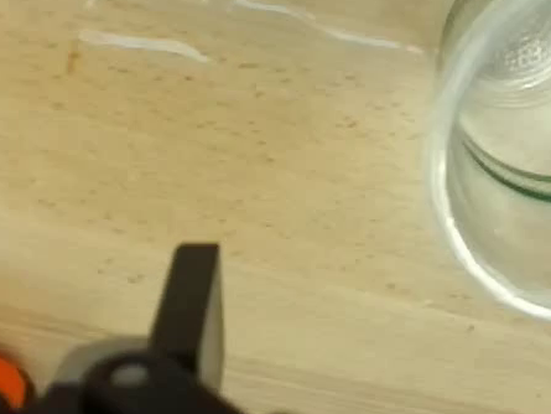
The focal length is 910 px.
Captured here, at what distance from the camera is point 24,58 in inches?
11.43

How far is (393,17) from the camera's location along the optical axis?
0.942 feet

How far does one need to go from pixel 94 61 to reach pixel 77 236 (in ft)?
0.20

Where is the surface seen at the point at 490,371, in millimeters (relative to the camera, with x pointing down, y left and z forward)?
(64, -84, 346)

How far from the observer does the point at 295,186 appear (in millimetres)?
311

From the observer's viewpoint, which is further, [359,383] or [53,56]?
[359,383]

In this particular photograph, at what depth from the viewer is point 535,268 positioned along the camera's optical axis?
12.61 inches

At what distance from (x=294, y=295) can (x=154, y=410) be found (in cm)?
23.0

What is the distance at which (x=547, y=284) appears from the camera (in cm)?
32.1

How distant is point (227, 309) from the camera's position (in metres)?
0.33

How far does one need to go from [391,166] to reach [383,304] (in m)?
0.06

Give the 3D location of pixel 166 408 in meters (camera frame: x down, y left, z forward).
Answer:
(0.022, 0.012, 0.100)

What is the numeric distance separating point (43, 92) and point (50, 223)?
0.05m

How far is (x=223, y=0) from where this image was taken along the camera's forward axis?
284mm

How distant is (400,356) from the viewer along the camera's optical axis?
1.123ft

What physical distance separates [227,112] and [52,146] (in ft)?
0.19

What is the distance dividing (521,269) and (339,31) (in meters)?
0.11

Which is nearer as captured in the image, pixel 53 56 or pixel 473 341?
pixel 53 56

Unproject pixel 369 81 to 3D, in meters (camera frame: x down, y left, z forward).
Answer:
(-0.041, -0.031, 0.296)

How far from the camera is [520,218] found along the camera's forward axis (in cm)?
31.8
